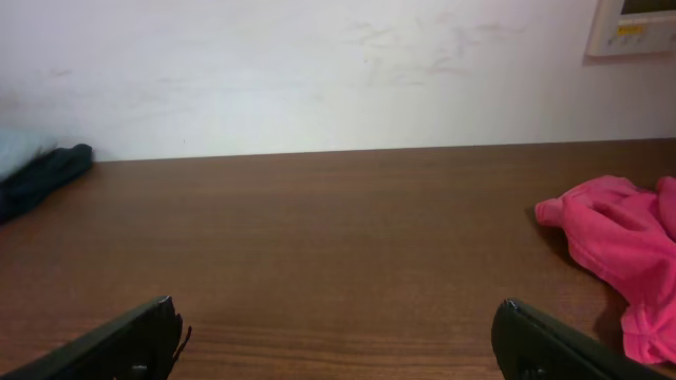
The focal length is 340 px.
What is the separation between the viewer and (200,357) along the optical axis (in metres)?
0.28

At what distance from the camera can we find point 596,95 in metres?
0.55

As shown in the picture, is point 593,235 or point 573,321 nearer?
point 573,321

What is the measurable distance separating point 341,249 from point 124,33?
506mm

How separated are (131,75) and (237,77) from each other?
187 mm

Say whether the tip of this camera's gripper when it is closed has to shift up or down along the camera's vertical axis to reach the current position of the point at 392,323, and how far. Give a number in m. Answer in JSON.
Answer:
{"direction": "down", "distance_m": 0.081}

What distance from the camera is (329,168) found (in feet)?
1.87

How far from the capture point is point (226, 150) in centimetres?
64.7

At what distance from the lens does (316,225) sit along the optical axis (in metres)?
0.43

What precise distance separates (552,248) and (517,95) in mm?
304

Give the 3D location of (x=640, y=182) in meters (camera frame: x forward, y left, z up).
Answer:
(0.460, -0.414, 0.009)

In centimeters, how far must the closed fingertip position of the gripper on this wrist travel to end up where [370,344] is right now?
20.9

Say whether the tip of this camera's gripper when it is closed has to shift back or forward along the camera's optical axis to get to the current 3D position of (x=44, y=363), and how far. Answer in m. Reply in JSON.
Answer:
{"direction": "back", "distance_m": 0.037}

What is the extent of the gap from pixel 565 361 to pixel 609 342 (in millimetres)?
272

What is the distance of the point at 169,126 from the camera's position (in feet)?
2.07

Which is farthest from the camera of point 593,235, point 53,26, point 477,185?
point 53,26

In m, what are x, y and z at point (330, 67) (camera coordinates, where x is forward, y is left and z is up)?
(0.559, 0.008, 0.199)

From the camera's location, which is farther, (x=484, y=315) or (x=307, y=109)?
(x=307, y=109)

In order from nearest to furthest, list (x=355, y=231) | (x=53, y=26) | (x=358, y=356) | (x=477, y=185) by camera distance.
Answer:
(x=358, y=356), (x=355, y=231), (x=477, y=185), (x=53, y=26)

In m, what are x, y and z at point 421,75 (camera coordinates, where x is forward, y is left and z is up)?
(0.556, -0.141, 0.184)

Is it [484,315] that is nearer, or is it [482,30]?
[484,315]

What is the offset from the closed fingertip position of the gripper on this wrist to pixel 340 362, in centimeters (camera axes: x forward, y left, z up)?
(17.3, -0.5, -10.1)

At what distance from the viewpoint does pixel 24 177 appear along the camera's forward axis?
0.53 metres

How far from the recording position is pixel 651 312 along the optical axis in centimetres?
25.3

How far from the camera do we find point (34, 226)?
1.592 feet

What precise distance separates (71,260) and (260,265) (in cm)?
23.9

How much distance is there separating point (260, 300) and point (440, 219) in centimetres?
23.4
